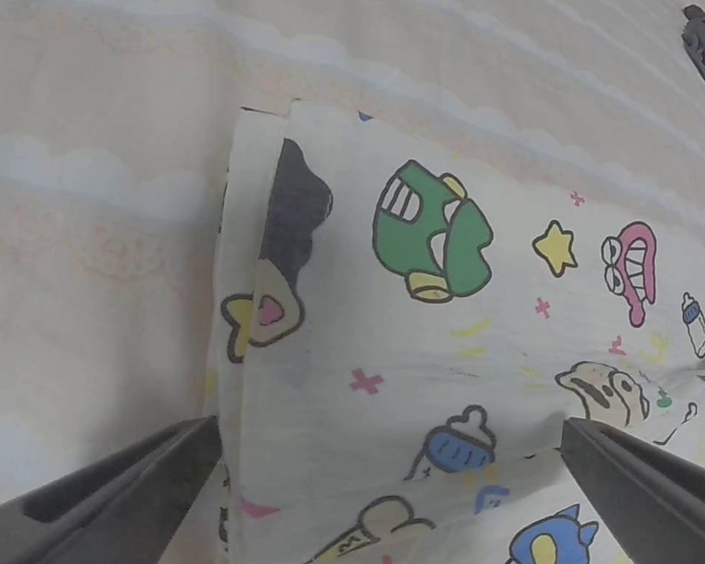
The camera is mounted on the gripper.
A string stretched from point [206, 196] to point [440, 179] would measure 0.078 m.
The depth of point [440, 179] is 0.127 m.
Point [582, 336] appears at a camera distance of 0.135 m.
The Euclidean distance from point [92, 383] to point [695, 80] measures 0.570 m.
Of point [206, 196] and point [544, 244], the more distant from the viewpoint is point [544, 244].
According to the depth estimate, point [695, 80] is 0.296 m from the camera.
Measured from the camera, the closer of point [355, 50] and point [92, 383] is point [92, 383].
